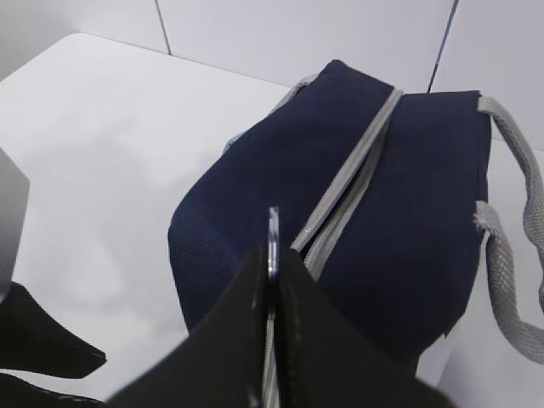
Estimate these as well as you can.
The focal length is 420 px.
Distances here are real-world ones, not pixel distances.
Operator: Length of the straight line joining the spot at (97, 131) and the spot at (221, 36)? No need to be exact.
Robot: Approximately 8 inches
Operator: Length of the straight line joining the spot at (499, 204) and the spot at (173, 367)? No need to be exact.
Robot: Approximately 19 inches
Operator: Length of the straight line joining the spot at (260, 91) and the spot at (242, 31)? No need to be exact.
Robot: Approximately 3 inches
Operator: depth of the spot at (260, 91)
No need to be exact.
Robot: Approximately 24 inches
